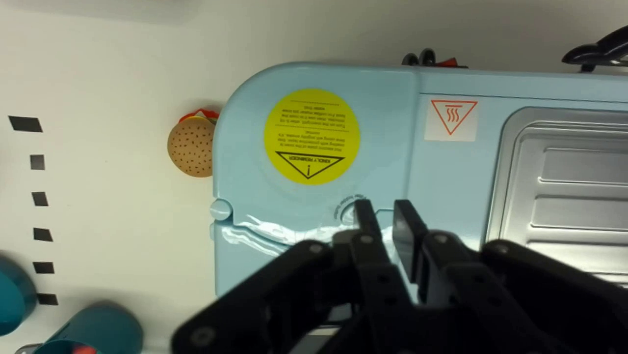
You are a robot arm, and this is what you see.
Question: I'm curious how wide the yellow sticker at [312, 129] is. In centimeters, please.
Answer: 6.4 cm

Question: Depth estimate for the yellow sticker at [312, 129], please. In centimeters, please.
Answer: 24.0 cm

